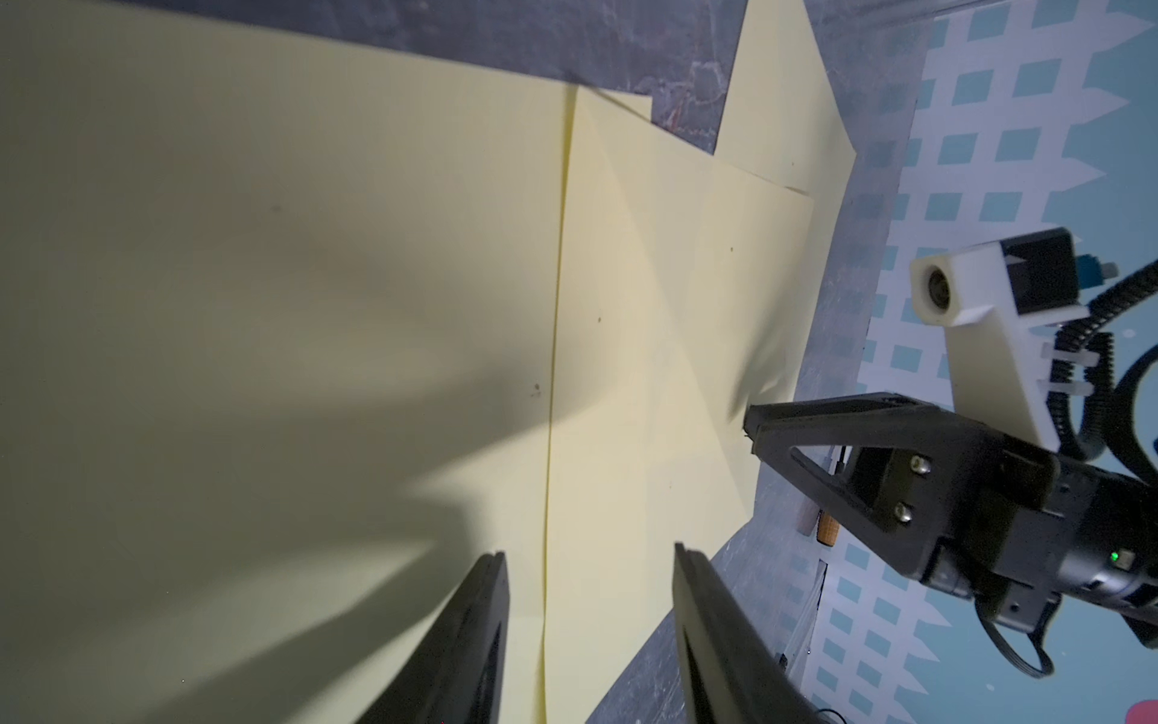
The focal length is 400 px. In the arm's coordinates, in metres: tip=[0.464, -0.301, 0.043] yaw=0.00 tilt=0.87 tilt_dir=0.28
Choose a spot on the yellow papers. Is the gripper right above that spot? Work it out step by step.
Yellow papers: pixel (312, 282)
Spot straight below the gripper: (522, 534)
Offset right in the image ≈ -0.040 m
Offset up in the image ≈ 0.067 m
Image right, in the arm's axes = (cos(yaw), sin(yaw)) = (cos(0.00), sin(0.00)) = (1.000, 0.000)
Image up, in the arm's axes = (-sin(yaw), cos(yaw)) = (0.000, 1.000)
Move = offset right × image right + offset up × image up = -0.040 × (1.000, 0.000) + 0.067 × (0.000, 1.000) = (-0.040, 0.067) m
New position = tip + move = (0.464, -0.301) + (-0.040, 0.067) = (0.424, -0.234) m
Distance to move = √((-0.040)² + 0.067²) = 0.078 m
Lined up (within 0.02 m)? 0.078 ≥ 0.02, so no
